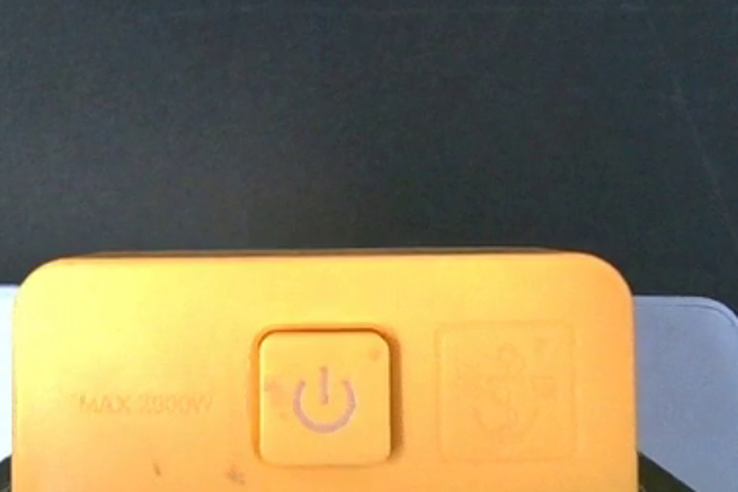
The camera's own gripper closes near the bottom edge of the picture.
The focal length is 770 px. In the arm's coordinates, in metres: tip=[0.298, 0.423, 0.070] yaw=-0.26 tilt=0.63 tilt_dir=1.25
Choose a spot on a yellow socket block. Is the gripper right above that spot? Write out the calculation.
Yellow socket block: pixel (358, 461)
Where the gripper would land: (322, 475)
Error right in the picture ~ 0.003 m
Error up in the picture ~ 0.006 m
Picture right, in the arm's axes = (cos(yaw), sin(yaw)) = (cos(-0.26), sin(-0.26)) = (0.966, -0.257)
Picture up, in the arm's axes = (-sin(yaw), cos(yaw)) = (0.257, 0.966)
Move = error right * picture right + error up * picture up = 0.003 * (0.966, -0.257) + 0.006 * (0.257, 0.966) = (0.004, 0.005) m
New position = tip + move = (0.298, 0.423) + (0.004, 0.005) = (0.302, 0.428) m
Length of the move = sqrt(0.004**2 + 0.005**2) = 0.006 m
Lined up (within 0.02 m)? 0.006 < 0.02, so yes
